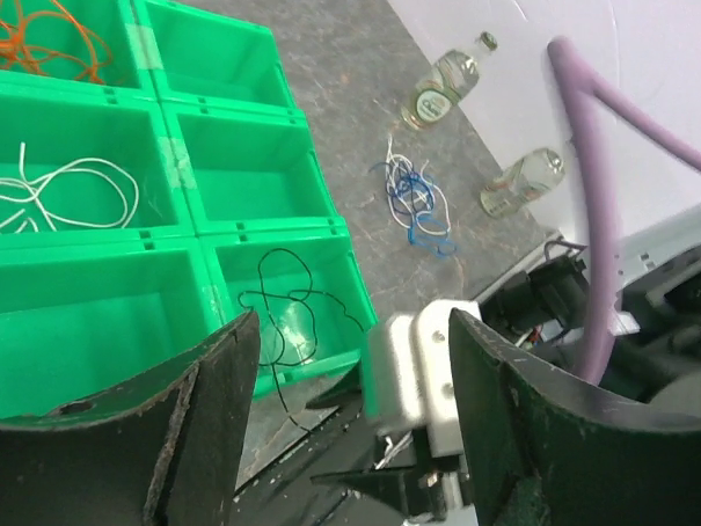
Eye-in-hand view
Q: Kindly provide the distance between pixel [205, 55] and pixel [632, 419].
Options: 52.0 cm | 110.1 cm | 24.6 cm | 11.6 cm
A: 52.0 cm
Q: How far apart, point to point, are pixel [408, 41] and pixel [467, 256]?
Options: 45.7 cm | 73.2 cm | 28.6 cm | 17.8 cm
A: 45.7 cm
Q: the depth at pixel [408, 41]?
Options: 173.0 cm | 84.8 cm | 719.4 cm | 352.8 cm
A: 84.8 cm
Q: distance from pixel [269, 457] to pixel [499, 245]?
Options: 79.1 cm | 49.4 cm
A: 49.4 cm
